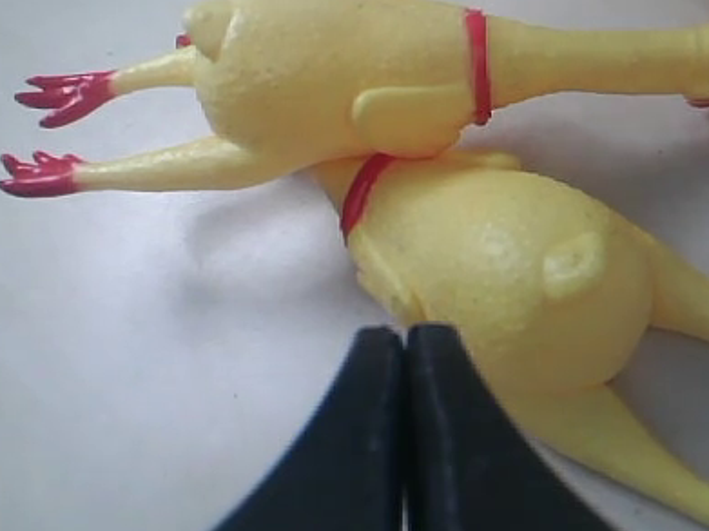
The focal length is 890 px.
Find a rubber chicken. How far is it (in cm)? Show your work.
Location: (483, 245)
Opposite edges: (554, 448), (678, 256)
Apparent size = sqrt((678 - 554)^2 + (448 - 256)^2) = 229 px
Actual size: about 8.6 cm
Distance = focal length * actual size / apparent size = 890 * 8.6 / 229 = 33.4 cm
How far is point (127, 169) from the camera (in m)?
0.387
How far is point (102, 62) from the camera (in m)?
0.545
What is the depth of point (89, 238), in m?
0.474
